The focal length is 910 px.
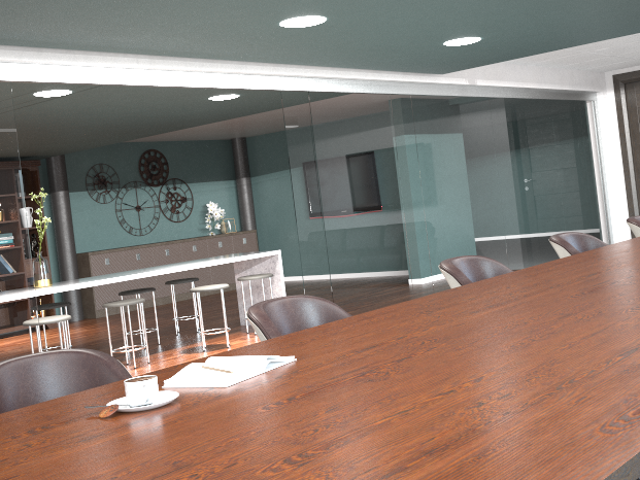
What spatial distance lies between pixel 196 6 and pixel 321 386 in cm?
271

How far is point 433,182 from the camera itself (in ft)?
24.7

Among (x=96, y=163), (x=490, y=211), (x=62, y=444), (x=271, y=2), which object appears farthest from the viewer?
(x=96, y=163)

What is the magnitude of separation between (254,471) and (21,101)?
563 cm

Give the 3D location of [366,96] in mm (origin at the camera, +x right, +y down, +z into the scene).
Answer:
(354, -1097, 6925)

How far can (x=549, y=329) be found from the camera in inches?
87.1

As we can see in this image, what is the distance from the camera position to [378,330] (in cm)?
255

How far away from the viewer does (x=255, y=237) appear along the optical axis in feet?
44.7

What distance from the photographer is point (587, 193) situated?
9.83 metres

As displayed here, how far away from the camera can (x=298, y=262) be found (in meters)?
13.5

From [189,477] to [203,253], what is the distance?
38.1ft

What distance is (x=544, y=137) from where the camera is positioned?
9141 mm

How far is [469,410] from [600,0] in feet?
13.5

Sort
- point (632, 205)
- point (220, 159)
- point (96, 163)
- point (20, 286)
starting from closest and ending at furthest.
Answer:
point (20, 286) < point (632, 205) < point (96, 163) < point (220, 159)

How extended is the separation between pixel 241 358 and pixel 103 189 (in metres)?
10.4

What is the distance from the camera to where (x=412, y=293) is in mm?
7213

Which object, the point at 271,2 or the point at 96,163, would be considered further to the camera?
the point at 96,163

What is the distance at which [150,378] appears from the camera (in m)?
1.90

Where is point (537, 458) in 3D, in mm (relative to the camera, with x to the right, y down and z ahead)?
(286, 288, 1204)

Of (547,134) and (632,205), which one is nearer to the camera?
(547,134)

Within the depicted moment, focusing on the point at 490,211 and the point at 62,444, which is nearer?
the point at 62,444

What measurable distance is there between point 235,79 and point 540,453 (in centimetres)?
488

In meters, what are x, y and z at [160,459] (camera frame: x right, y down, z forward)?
(-0.25, 0.34, 1.45)
